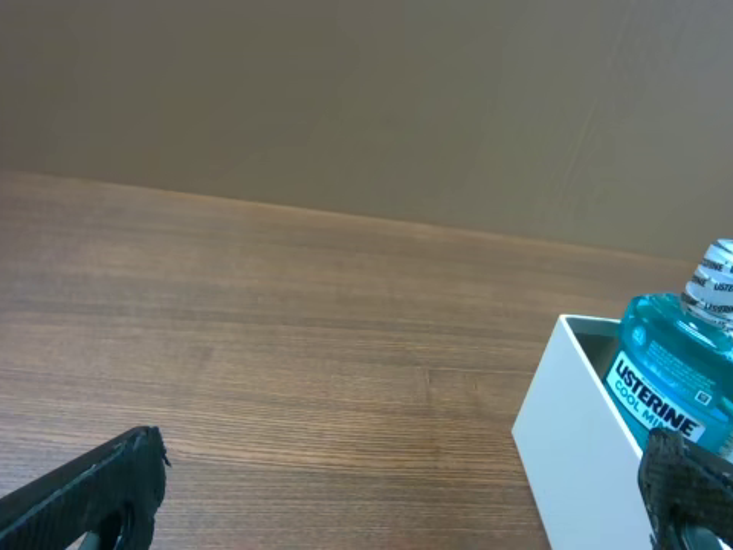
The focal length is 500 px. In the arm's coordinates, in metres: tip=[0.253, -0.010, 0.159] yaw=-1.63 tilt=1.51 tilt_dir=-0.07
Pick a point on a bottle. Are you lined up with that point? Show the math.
Bottle: pixel (691, 379)
Spot straight below the gripper: below the picture
Gap right in the picture ≈ 0.152 m
Gap up in the picture ≈ 0.117 m
Picture right, in the arm's axes = (cos(yaw), sin(yaw)) = (cos(-1.63), sin(-1.63)) = (-0.059, -0.998)
Picture up, in the arm's axes = (-sin(yaw), cos(yaw)) = (0.998, -0.059)
Move = gap right × picture right + gap up × picture up = 0.152 × (-0.059, -0.998) + 0.117 × (0.998, -0.059) = (0.108, -0.159) m
New position = tip + move = (0.253, -0.010) + (0.108, -0.159) = (0.361, -0.169) m
Distance to move = √(0.108² + (-0.159)²) = 0.192 m
Lined up (within 0.02 m)? 0.192 ≥ 0.02, so no
